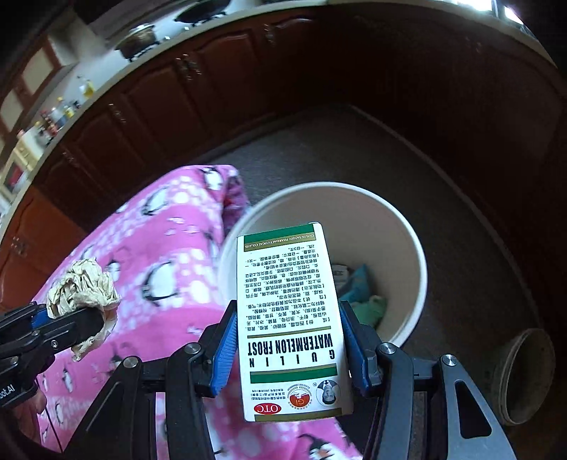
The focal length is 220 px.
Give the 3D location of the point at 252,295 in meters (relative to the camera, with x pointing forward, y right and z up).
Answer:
(0.110, -0.017, -0.022)

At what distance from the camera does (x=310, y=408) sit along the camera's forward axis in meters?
0.076

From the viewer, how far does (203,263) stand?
0.219m

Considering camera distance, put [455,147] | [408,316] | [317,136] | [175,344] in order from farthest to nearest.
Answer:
[317,136] > [455,147] > [408,316] > [175,344]

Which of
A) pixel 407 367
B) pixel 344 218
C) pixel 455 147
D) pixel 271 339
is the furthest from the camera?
pixel 455 147

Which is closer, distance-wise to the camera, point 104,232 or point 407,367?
point 407,367

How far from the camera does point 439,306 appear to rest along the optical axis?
573mm

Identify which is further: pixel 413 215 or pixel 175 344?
pixel 413 215

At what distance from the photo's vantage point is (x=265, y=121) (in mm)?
1121

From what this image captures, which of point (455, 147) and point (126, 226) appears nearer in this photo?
point (126, 226)

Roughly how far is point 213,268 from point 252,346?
0.159 meters

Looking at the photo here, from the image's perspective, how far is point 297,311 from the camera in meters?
0.102

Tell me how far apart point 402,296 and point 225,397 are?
250mm

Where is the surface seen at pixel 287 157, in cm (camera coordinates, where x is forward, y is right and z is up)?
(105.9, 1.1, 49.0)

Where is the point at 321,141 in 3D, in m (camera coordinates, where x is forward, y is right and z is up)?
(1.063, 0.195, 0.594)

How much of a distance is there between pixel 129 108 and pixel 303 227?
3.931 feet

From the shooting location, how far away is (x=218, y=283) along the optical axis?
23.1 centimetres

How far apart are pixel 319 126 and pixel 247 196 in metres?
0.627

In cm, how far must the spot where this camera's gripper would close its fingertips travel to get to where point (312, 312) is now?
3.2

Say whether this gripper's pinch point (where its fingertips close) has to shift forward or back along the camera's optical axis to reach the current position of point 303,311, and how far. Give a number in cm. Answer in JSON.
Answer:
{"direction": "back", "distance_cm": 2.8}

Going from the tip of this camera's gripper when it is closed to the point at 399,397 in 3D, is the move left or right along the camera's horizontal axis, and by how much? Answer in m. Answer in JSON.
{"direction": "right", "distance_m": 0.034}

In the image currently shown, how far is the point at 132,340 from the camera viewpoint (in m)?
0.173

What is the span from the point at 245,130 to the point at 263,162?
10.56 inches

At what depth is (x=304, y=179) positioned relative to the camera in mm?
961

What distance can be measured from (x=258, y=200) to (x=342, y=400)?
3.094 ft

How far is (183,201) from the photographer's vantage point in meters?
0.258

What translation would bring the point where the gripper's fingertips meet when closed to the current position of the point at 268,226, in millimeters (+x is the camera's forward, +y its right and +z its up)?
(213, -28, 77)
